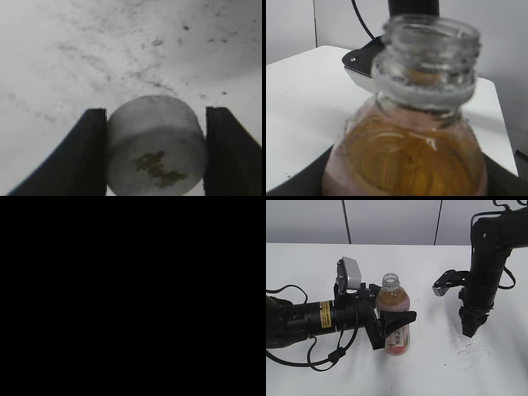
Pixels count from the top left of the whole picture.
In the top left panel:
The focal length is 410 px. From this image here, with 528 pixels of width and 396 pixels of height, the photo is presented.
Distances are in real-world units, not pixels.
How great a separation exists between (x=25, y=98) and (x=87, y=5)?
0.054 meters

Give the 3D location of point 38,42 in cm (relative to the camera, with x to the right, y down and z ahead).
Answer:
(-3.6, -2.1, 16.1)

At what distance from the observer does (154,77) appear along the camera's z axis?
0.517ft

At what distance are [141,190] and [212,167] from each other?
19 millimetres

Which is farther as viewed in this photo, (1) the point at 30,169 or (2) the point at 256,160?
(1) the point at 30,169

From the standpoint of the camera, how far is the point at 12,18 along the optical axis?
0.517 ft

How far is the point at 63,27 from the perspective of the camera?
0.154 meters

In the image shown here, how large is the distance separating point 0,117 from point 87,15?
2.67 inches

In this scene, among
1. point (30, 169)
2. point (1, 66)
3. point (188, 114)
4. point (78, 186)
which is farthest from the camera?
point (30, 169)

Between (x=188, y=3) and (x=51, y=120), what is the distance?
81 millimetres

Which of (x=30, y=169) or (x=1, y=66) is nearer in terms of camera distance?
(x=1, y=66)

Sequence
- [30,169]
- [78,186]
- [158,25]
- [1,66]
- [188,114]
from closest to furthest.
[78,186] < [188,114] < [158,25] < [1,66] < [30,169]

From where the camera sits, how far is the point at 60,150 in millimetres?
96

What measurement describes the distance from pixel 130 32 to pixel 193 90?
0.033 meters

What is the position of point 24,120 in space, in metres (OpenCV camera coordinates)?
(-0.046, 0.009, 0.186)

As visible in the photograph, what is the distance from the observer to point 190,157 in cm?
10.7

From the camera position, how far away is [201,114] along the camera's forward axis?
0.532 ft

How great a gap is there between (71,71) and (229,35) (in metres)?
0.064

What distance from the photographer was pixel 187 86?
15.7 cm

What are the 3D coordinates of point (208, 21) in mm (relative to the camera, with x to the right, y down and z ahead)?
(27, -26, 139)

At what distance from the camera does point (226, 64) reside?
147 millimetres

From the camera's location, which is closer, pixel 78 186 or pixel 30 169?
pixel 78 186

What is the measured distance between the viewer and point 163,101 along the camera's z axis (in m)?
0.111
